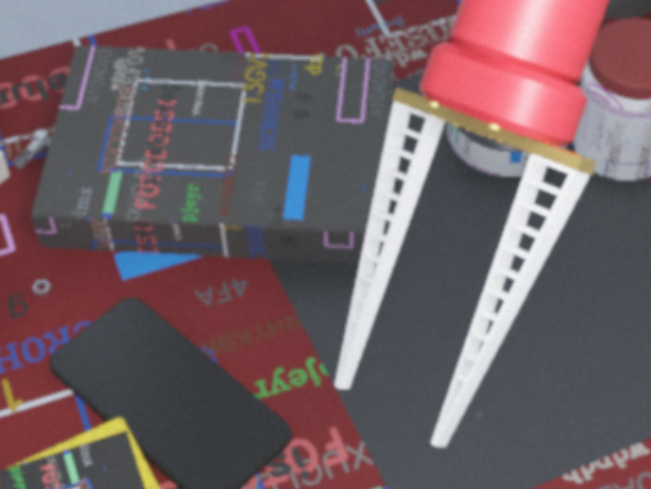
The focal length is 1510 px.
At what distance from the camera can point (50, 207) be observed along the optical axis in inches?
38.73

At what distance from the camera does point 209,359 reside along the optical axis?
3.082 feet

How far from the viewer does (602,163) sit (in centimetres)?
101.2

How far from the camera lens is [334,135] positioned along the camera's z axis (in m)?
1.014

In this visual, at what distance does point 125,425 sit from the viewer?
883 millimetres

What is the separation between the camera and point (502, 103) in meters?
0.576

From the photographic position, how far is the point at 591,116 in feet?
3.248

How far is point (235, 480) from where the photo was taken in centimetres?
88.7
